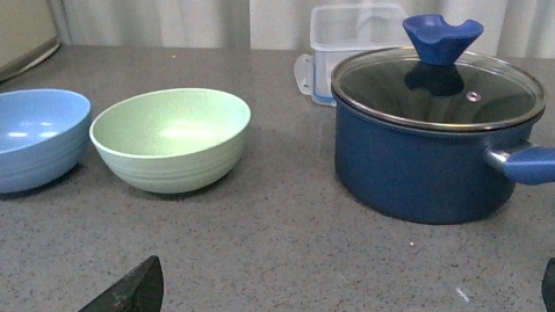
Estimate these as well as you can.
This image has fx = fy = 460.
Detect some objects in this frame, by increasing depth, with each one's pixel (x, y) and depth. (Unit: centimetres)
1. light green bowl: [180, 139]; 45.3 cm
2. clear plastic container: [338, 33]; 73.1 cm

